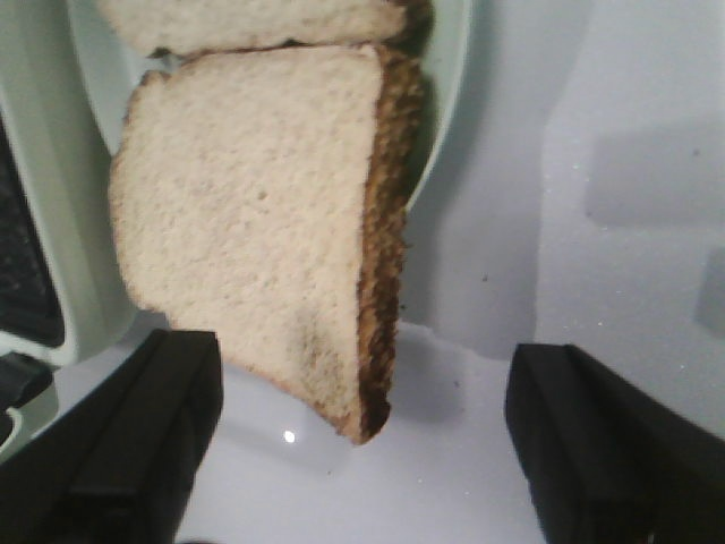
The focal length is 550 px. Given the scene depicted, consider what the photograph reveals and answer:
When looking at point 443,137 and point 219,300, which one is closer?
point 443,137

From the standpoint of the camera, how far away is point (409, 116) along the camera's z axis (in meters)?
0.146

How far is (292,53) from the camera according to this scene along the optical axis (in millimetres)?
162

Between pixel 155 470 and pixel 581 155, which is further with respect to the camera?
pixel 581 155

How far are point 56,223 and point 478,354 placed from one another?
0.173 m

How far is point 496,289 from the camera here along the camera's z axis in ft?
0.542

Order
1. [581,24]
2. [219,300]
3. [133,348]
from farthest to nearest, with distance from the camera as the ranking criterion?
[133,348] → [219,300] → [581,24]

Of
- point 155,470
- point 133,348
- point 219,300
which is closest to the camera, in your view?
point 155,470

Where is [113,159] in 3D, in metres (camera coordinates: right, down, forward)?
(-0.101, -0.035, 0.226)

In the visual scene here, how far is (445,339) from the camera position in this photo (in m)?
0.183

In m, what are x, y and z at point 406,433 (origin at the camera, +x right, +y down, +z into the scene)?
(0.016, 0.070, 0.208)

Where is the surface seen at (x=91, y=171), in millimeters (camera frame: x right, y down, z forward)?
(-115, -32, 237)

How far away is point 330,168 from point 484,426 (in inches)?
3.91

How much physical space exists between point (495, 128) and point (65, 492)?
127 mm

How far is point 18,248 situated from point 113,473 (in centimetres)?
21.5

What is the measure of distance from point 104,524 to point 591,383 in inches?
2.90

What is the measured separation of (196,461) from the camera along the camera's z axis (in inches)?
3.66

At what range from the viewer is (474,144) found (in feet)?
0.515

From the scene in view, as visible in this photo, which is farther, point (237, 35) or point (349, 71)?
point (237, 35)

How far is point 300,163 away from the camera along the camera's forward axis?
0.534ft

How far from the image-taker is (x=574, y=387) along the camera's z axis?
93 mm

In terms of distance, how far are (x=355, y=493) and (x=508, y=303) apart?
0.410 feet

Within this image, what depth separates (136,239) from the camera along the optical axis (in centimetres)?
22.4
